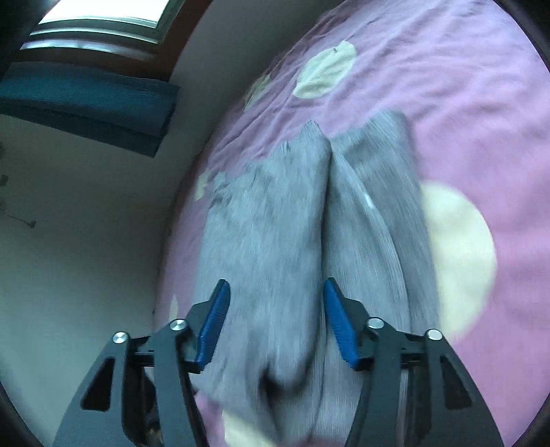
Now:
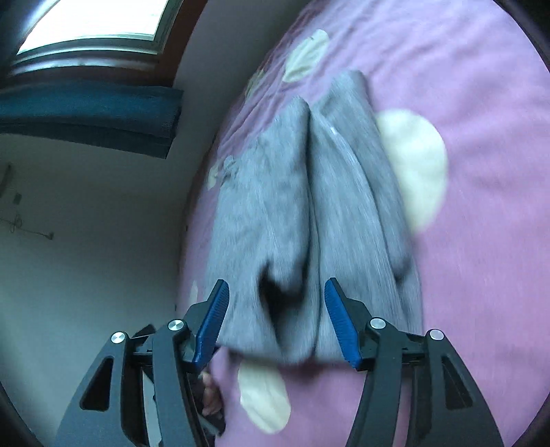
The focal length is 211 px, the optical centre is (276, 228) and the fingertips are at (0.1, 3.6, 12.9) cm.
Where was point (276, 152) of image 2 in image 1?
[283, 197]
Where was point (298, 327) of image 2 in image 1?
[298, 411]
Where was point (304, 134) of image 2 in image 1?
[323, 186]
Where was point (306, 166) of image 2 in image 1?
[321, 229]
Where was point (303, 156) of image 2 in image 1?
[318, 215]
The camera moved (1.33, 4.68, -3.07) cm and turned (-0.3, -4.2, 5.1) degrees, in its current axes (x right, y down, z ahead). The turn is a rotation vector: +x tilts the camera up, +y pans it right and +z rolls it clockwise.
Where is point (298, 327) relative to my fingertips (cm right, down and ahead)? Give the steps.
Match in image 1: (298, 411)
Lens distortion: too large to triangulate
Depth ≈ 13.2 cm
Right of the camera ≈ 1.5 cm
Down from the camera ≈ 6.7 cm
From the fingertips = (right, down, depth) - fingertips = (1.5, 6.7, 13.2) - (0.1, 3.6, 12.9) = (1.4, 3.1, 0.3) cm
Between the fingers? no
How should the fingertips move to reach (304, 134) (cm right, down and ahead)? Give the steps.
Match in image 1: (323, 186)
Lens distortion: too large to triangulate
Depth ≈ 16.7 cm
Right of the camera ≈ 2.4 cm
Down from the camera ≈ -8.1 cm
From the fingertips = (right, down, depth) - fingertips = (2.4, -8.1, 16.7) - (0.1, 3.6, 12.9) = (2.3, -11.7, 3.8) cm
Between the fingers? no
